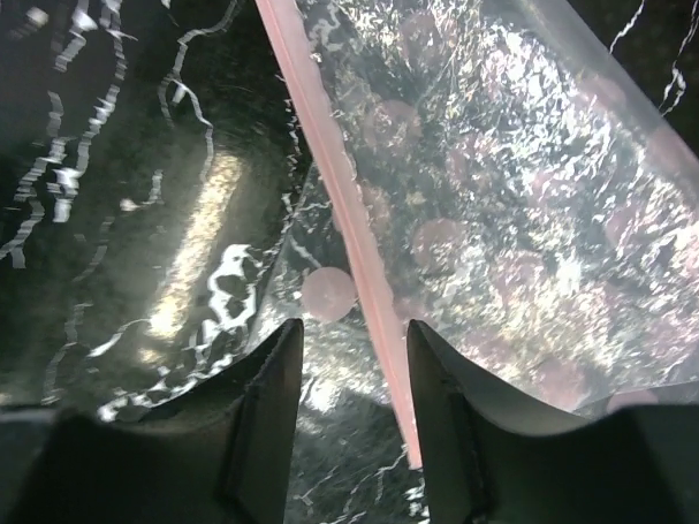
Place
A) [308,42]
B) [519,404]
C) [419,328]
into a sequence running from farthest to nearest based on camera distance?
[308,42], [419,328], [519,404]

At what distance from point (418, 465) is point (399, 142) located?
6.32 inches

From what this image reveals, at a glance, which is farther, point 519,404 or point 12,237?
point 12,237

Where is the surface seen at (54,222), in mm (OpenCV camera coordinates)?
(-142, -19, 219)

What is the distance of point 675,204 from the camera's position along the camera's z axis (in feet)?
0.67

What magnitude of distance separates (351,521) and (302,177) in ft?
0.59

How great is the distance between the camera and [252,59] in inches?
8.02

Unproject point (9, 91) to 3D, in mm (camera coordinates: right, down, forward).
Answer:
(-157, -79, 211)

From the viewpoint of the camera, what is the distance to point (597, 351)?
21.5 cm

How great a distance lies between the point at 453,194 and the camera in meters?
0.21

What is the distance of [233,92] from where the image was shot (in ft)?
0.68

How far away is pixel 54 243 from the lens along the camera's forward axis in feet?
0.72

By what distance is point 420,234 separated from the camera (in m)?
0.21

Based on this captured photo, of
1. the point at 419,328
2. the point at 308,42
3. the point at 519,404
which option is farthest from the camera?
the point at 308,42

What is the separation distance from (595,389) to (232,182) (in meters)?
0.20

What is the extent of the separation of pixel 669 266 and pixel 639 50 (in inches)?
3.88

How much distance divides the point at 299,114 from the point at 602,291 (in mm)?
164

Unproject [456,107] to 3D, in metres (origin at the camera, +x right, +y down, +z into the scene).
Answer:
(0.048, -0.069, 0.202)

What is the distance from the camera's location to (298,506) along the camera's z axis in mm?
235

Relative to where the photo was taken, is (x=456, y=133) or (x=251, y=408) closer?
(x=251, y=408)

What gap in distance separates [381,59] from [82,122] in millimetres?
141

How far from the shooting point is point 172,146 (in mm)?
211
